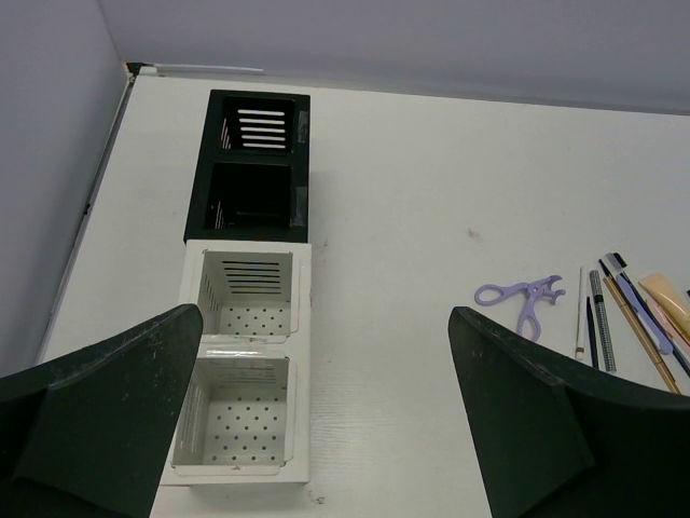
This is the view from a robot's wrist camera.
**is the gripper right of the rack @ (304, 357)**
yes

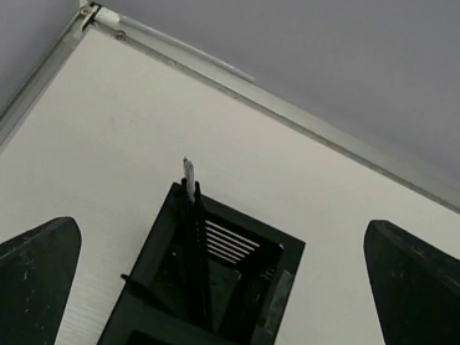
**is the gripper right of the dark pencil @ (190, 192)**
yes

